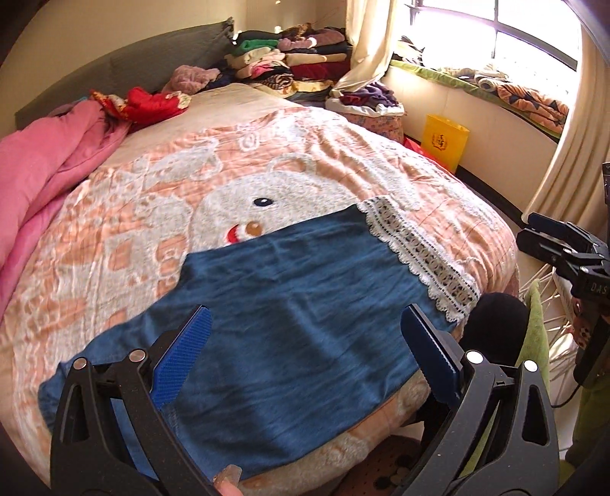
- camera depth of the surface at column 384, row 106: 1283 mm
- additional distance the surface at column 263, row 211 beyond the surface at column 285, row 440: 195 mm
- nearer of the surface at column 309, row 164 and the surface at column 260, row 377: the surface at column 260, row 377
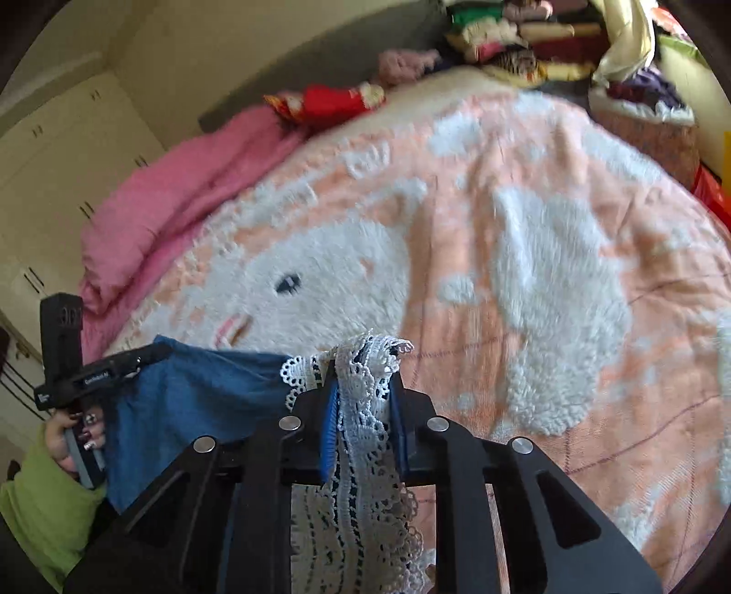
- camera depth of the surface at column 316, row 267: 264 mm
- additional distance the surface at column 429, row 77 beyond the surface at column 441, row 298: 896 mm
- nearer of the surface at column 419, row 468 and the surface at column 414, row 77: the surface at column 419, row 468
